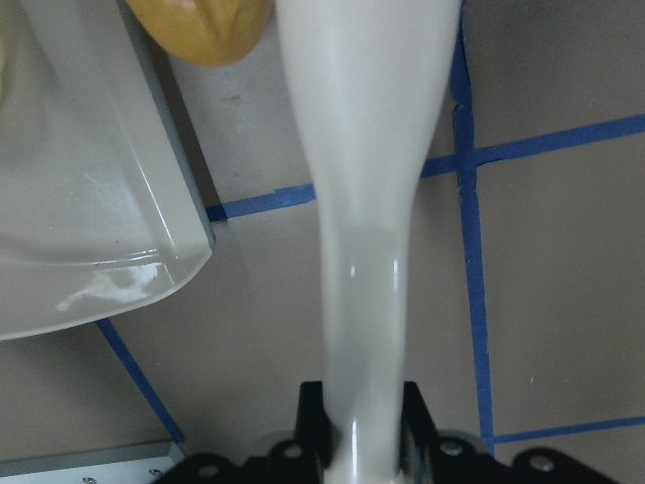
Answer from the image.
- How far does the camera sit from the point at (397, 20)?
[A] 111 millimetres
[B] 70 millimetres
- [A] 111 millimetres
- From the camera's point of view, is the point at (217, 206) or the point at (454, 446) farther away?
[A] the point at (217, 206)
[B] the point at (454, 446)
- [A] the point at (217, 206)
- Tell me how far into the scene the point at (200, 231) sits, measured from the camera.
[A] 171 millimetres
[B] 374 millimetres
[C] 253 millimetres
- [C] 253 millimetres
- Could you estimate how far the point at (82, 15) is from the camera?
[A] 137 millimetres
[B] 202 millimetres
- [B] 202 millimetres
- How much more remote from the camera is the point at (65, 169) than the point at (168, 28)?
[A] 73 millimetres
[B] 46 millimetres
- [A] 73 millimetres
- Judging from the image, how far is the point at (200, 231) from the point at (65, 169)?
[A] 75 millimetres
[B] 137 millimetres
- [A] 75 millimetres
